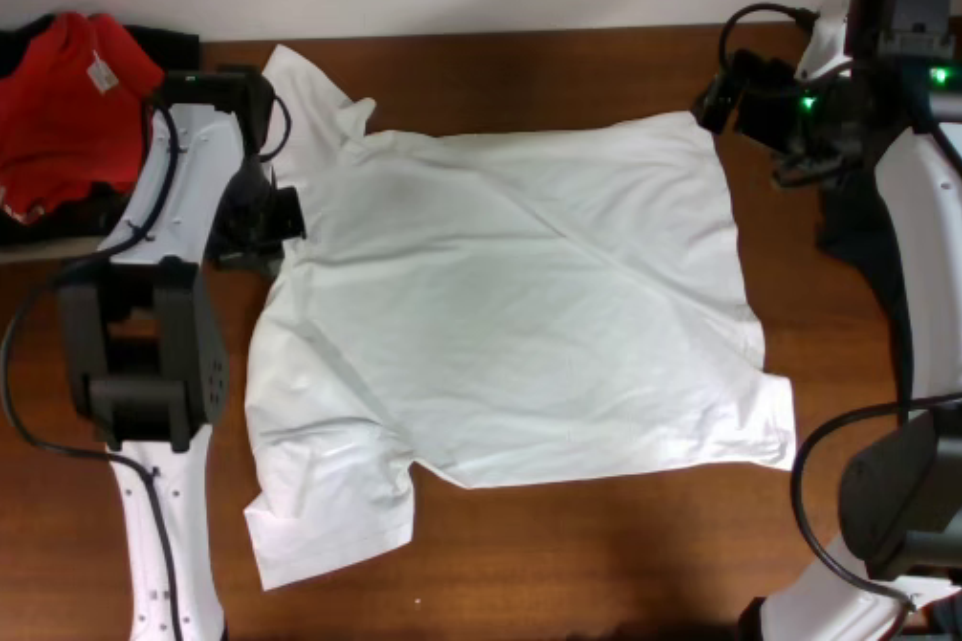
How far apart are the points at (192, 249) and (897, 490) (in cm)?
45.8
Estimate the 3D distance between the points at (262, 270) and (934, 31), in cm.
61.8
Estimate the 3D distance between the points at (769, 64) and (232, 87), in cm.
43.0
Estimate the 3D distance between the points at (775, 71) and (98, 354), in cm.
55.1
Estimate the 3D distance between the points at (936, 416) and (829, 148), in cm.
28.9
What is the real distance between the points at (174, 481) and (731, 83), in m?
0.53
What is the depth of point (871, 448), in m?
0.50
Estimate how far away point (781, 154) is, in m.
0.72
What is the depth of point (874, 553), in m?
0.49
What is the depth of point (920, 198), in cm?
51.1
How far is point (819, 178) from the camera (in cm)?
73.9
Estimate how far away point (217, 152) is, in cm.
66.9
